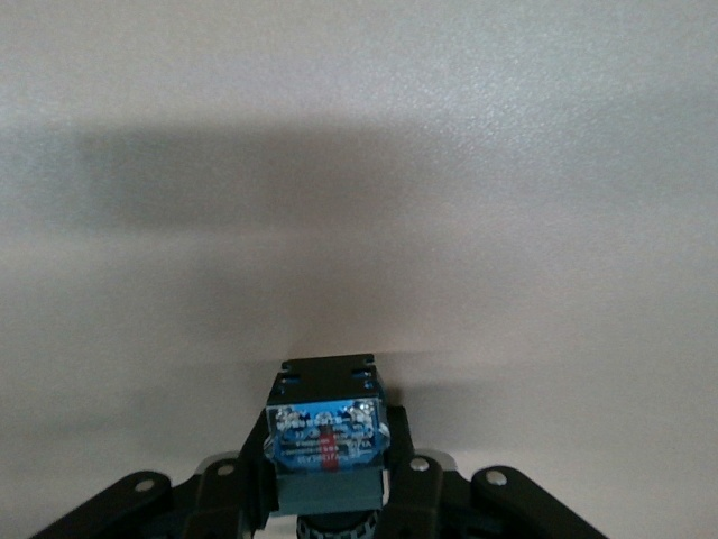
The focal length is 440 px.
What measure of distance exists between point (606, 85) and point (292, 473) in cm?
14.8

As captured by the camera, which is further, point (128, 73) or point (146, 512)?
point (128, 73)

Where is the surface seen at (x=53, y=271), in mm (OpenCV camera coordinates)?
(-103, 0, 143)

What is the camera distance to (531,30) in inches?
4.80

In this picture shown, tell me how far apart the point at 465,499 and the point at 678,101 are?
129mm

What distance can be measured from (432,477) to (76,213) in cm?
13.3

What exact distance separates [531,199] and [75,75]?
141 millimetres

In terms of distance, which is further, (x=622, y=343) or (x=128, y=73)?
(x=622, y=343)

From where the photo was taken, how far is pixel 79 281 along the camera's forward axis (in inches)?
5.67

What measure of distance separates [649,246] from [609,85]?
0.174ft

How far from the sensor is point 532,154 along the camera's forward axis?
13.2cm

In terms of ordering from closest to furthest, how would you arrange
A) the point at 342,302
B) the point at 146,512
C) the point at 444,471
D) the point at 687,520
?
the point at 146,512 → the point at 444,471 → the point at 342,302 → the point at 687,520

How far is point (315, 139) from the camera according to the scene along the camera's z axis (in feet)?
0.430

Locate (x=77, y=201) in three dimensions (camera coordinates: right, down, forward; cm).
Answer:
(-9.0, -2.2, 13.6)

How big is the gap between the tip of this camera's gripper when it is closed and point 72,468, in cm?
10.3

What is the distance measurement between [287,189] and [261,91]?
2.9 centimetres

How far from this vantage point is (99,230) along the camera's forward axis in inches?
5.47

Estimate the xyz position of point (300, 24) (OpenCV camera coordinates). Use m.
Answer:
(-0.017, -0.070, 0.122)

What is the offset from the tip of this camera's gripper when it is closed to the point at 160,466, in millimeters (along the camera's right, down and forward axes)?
(-67, 16, 2)

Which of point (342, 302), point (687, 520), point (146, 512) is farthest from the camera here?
point (687, 520)

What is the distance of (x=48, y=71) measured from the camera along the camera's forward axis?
0.410 ft

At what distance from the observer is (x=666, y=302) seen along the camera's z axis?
0.481 ft

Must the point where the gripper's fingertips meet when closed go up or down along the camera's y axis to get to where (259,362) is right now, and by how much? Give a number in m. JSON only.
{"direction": "up", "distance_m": 0.028}

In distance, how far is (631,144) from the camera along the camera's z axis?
0.431 feet

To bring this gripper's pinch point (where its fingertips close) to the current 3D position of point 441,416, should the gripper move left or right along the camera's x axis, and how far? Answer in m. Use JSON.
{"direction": "right", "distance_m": 0.040}

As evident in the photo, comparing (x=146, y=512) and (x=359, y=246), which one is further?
(x=359, y=246)

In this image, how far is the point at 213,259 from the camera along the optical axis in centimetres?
14.2
